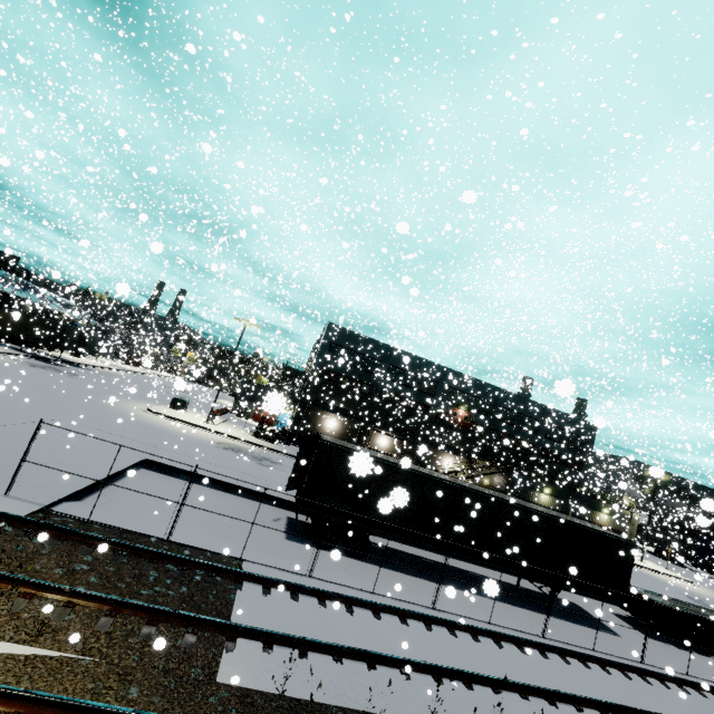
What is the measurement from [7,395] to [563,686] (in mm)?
27610

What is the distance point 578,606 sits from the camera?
1792cm

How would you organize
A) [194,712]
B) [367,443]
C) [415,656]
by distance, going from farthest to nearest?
[367,443] → [415,656] → [194,712]

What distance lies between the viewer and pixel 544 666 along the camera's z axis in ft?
32.4

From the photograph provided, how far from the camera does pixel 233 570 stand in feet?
29.3

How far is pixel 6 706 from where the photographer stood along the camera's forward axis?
439 cm

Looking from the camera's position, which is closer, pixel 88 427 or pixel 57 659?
pixel 57 659

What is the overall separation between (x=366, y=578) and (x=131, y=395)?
32261 millimetres

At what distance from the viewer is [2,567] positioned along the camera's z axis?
6.74 m

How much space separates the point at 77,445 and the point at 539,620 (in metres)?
20.1

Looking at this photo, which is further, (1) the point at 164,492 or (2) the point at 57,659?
(1) the point at 164,492

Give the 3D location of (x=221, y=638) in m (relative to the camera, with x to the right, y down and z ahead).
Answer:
(-2.57, 5.34, 6.76)

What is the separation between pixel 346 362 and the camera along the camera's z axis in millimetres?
44750

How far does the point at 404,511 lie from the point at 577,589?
28.2ft

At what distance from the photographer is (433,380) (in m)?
46.8

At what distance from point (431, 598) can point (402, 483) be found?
402 cm

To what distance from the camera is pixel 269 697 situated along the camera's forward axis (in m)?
5.96

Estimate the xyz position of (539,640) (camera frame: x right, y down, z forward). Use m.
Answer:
(5.84, 9.10, 11.44)

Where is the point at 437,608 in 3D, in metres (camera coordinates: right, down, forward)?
(2.62, 8.14, 11.55)

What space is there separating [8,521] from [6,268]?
56738mm

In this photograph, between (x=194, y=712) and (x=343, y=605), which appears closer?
(x=194, y=712)

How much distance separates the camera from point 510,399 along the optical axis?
48.8 meters

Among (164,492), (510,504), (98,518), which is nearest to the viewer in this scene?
(98,518)
